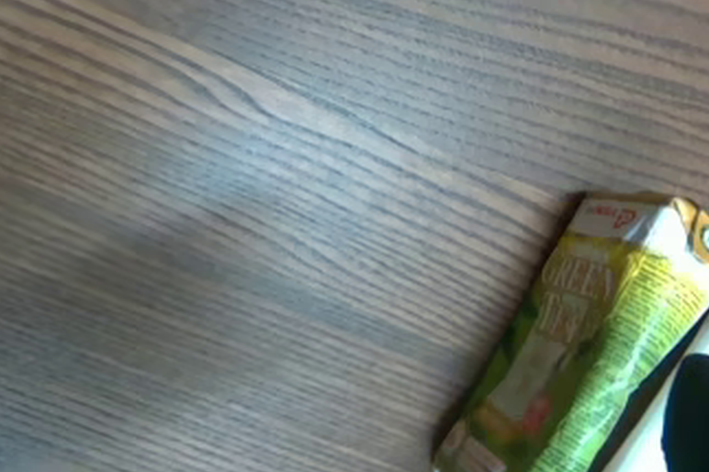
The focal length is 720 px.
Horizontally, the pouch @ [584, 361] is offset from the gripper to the right.
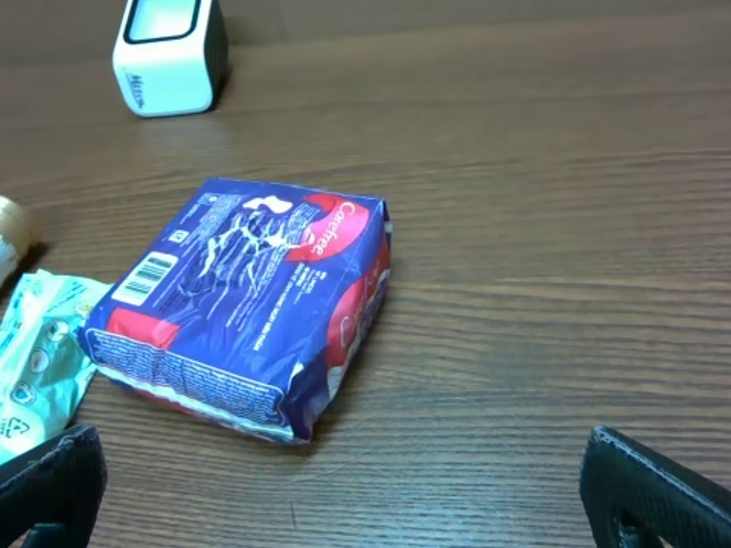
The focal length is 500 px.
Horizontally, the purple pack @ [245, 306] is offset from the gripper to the left.
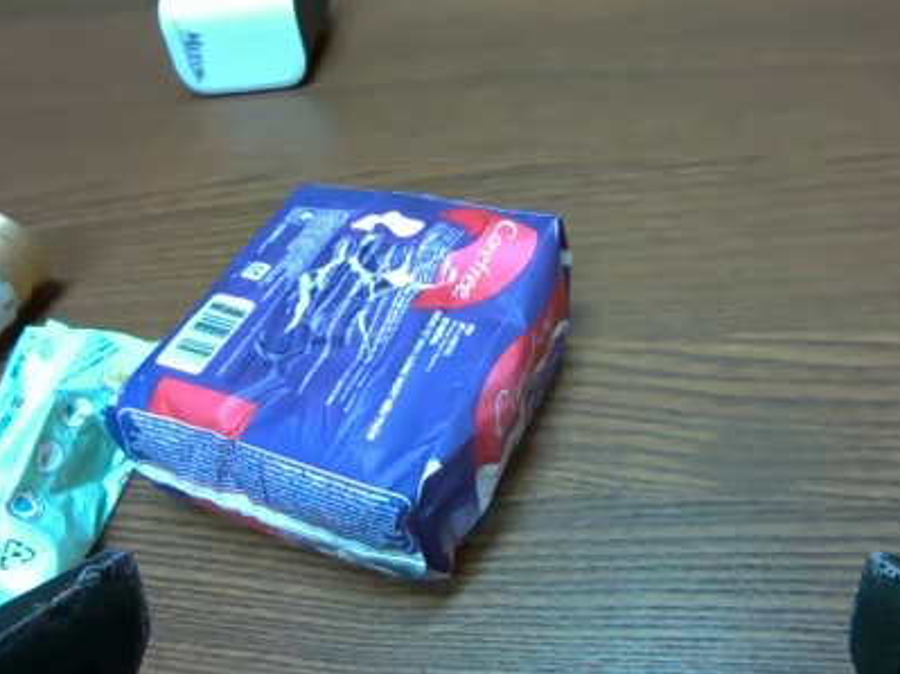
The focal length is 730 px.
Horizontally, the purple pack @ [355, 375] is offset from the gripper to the left.
